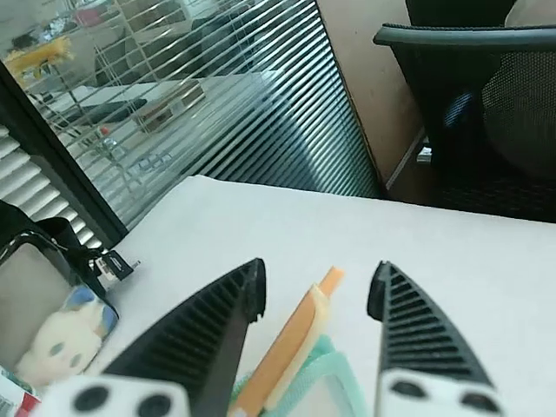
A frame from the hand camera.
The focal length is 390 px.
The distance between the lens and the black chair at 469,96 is 0.56 metres.
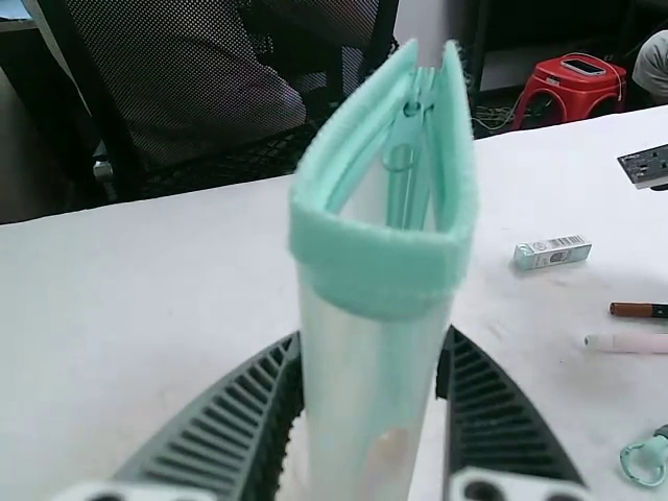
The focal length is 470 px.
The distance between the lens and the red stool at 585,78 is 1.34 metres.
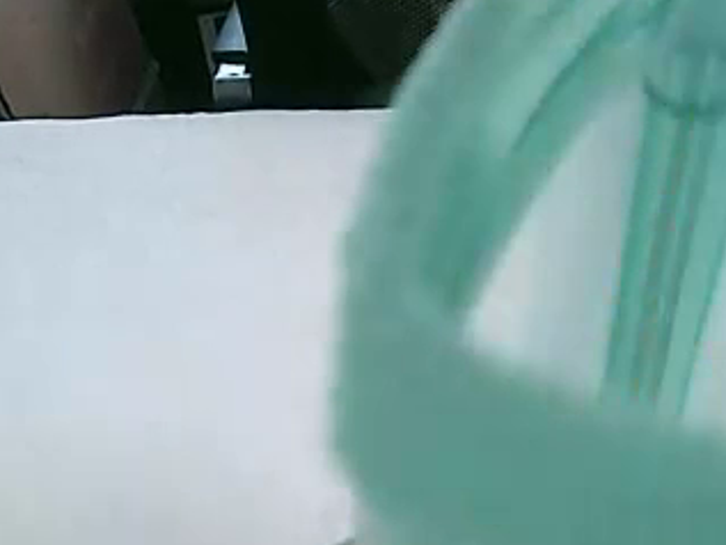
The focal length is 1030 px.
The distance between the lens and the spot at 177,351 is 0.38 metres.
